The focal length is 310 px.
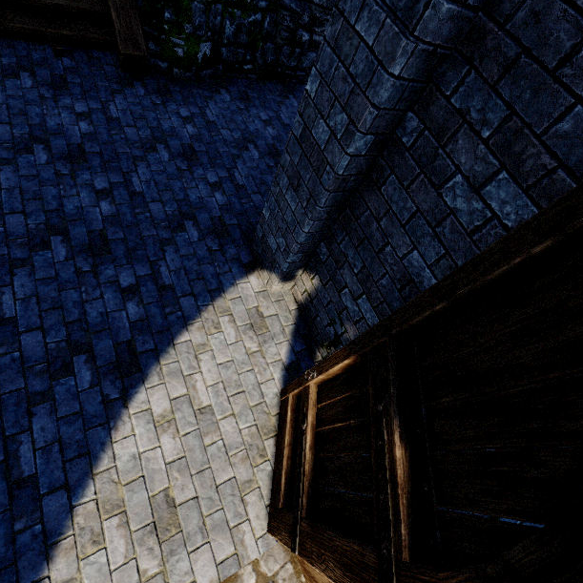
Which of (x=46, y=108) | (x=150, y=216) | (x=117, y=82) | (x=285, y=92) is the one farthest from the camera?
(x=285, y=92)

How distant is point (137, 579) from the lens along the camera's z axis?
8.19ft

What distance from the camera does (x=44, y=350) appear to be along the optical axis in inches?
120

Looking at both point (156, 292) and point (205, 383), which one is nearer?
point (205, 383)

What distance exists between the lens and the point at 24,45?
4.83 meters

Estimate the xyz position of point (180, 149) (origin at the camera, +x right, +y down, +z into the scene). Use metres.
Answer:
(-1.73, -2.24, 4.86)

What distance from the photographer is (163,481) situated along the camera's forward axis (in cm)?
285

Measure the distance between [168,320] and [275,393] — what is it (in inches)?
59.1

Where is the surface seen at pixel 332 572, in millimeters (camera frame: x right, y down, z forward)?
(231, 1562, 1682)

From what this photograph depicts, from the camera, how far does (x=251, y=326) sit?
384 cm

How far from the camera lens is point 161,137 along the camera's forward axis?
191 inches

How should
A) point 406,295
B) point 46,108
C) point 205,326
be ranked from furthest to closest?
point 46,108 > point 205,326 > point 406,295

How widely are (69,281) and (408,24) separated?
149 inches

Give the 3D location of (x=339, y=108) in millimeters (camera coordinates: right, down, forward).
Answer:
(353, -1341, 2241)

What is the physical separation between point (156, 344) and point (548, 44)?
376 centimetres

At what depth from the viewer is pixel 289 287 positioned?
4.24 m

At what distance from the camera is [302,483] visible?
2.37 metres

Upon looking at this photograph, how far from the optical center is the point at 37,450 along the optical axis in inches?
105

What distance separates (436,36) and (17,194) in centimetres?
452

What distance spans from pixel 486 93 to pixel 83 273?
3979mm

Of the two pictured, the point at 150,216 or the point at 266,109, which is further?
the point at 266,109

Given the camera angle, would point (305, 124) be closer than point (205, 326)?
Yes

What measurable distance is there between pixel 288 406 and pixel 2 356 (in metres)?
2.76
